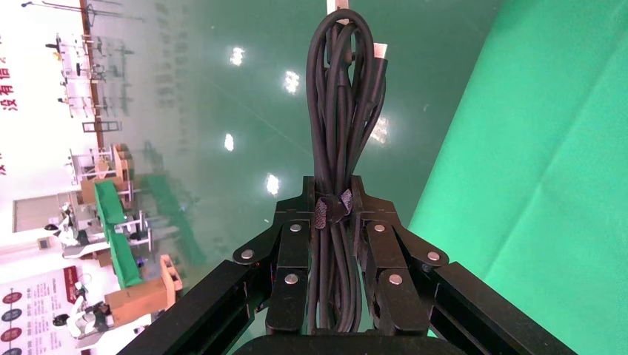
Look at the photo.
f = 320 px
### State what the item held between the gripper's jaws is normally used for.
It is a cable, normally used to carry electrical power or signals between devices.

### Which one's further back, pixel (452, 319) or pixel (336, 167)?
Pixel (336, 167)

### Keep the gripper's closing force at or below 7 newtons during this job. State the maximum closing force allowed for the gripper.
7 newtons

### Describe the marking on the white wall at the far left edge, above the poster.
Red written characters

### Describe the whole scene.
A black gripper holds a bundled dark cable above a shiny green floor, with a bright green surface on the right. The background, which appears turned sideways, shows a large room with workstations, equipment and a few people. Some red lettering and a poster are on the white wall.

